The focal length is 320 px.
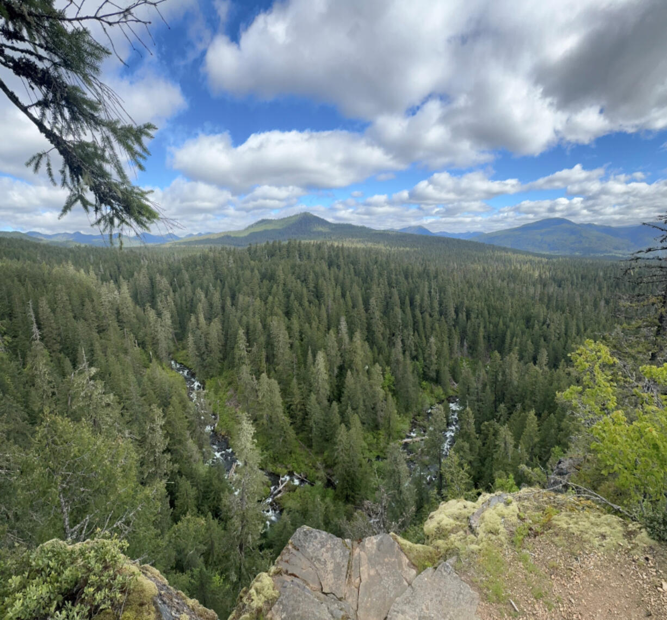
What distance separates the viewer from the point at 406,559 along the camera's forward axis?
24.6 feet

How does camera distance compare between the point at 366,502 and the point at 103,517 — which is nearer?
the point at 103,517

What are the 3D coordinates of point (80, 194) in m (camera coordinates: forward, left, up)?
(5.44, 4.35, 1.99)

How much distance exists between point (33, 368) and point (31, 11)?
4467 centimetres

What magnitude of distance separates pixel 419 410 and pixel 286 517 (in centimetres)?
3882

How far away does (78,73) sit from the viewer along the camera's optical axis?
441 centimetres

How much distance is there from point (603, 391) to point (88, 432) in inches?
860

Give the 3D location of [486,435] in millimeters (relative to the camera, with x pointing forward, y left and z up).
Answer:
(41094, -19813, -16317)

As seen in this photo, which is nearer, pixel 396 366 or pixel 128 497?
pixel 128 497

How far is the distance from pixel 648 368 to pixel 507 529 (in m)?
5.38

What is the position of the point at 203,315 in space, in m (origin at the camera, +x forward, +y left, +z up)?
(78.94, 32.36, -1.49)

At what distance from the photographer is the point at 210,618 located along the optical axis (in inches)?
229

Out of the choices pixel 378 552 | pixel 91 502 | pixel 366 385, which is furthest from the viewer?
pixel 366 385

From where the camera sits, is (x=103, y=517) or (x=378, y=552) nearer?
(x=378, y=552)

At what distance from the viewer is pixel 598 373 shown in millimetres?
9273

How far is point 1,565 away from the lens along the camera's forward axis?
448 cm

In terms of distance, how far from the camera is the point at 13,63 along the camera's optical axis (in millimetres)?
4379

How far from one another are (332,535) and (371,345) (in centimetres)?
6912

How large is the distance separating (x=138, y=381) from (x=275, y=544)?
3495 centimetres

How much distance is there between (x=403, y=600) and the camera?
262 inches

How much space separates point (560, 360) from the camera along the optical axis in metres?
67.4

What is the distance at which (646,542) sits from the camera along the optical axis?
7.01 meters

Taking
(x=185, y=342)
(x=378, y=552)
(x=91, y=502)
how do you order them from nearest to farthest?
1. (x=378, y=552)
2. (x=91, y=502)
3. (x=185, y=342)
